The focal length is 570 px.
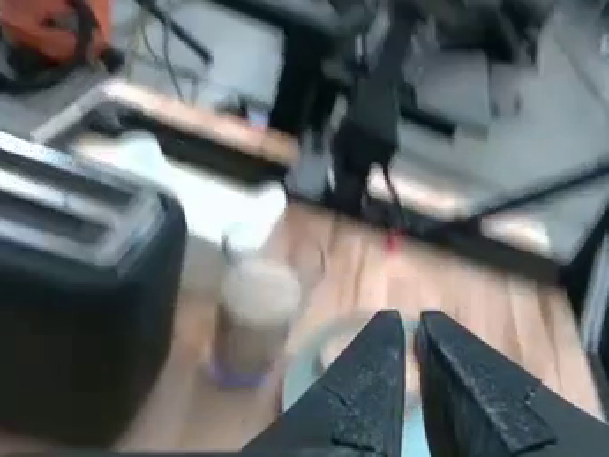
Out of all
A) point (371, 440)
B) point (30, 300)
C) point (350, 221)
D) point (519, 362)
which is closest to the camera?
point (371, 440)

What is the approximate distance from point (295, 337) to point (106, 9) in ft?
8.723

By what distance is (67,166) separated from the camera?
1.454ft

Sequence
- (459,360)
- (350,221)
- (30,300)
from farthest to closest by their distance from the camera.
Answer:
(350,221) → (30,300) → (459,360)

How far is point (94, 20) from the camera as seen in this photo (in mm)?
2728

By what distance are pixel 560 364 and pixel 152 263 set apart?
550mm

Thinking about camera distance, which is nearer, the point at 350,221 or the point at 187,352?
the point at 187,352

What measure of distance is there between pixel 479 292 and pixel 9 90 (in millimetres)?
2563

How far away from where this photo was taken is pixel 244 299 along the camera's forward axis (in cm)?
48.3

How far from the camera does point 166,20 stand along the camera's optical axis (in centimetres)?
364.1

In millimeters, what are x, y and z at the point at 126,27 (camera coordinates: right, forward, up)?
(-1064, 3569, 1213)

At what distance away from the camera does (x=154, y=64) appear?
3309mm

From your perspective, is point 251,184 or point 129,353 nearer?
point 129,353

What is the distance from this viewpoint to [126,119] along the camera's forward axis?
863mm

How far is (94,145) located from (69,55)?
7.462ft

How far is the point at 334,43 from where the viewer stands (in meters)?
1.160

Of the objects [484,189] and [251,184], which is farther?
[484,189]

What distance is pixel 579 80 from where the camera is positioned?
5068 millimetres

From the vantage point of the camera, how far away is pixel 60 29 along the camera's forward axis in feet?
8.989

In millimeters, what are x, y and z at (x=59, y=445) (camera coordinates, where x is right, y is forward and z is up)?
(-184, 447, -164)

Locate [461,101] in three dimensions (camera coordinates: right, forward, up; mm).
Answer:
(356, 1263, 286)

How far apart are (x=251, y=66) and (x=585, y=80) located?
3.240 meters

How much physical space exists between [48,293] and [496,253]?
67.1 cm
